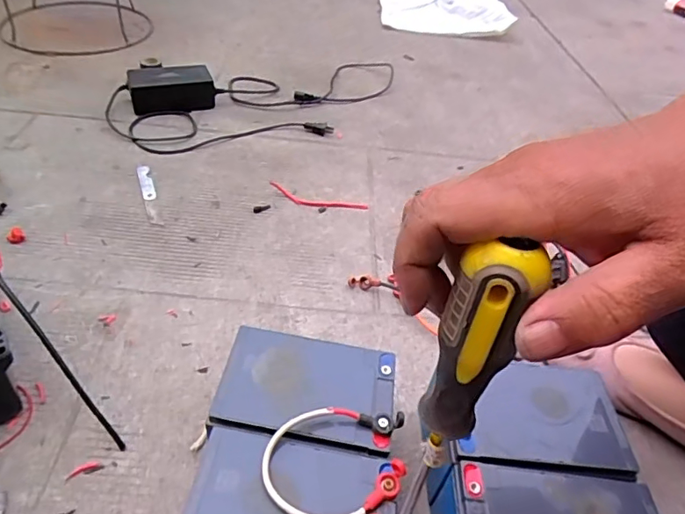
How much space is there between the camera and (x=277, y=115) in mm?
951

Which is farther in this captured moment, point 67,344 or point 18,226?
point 18,226

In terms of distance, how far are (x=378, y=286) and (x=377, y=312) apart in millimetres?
34

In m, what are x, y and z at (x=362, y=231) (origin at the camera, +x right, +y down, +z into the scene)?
(0.029, -0.038, 0.747)

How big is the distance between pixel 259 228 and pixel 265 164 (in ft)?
0.552

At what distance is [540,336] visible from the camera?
175mm

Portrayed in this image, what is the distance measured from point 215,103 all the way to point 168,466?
0.695 metres

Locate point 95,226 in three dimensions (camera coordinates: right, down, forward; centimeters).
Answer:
(-34.4, -4.3, 69.5)

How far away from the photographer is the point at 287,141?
2.961 feet

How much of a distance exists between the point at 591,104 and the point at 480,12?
18.67 inches

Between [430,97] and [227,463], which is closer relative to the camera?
[227,463]

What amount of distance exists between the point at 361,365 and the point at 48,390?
32.4 cm

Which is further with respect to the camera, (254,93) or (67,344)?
(254,93)

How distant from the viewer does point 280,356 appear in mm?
463

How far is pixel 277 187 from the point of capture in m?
0.781

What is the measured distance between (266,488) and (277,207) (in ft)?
1.517

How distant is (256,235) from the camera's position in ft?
2.352

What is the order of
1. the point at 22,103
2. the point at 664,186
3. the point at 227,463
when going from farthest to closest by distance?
the point at 22,103
the point at 227,463
the point at 664,186

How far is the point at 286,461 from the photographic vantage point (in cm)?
39.4

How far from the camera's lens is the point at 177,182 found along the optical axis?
0.784 metres

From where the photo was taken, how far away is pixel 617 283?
171mm

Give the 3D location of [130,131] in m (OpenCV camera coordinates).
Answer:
(-0.377, -0.223, 0.883)

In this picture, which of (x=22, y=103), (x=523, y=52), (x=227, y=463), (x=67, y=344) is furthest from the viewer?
(x=523, y=52)
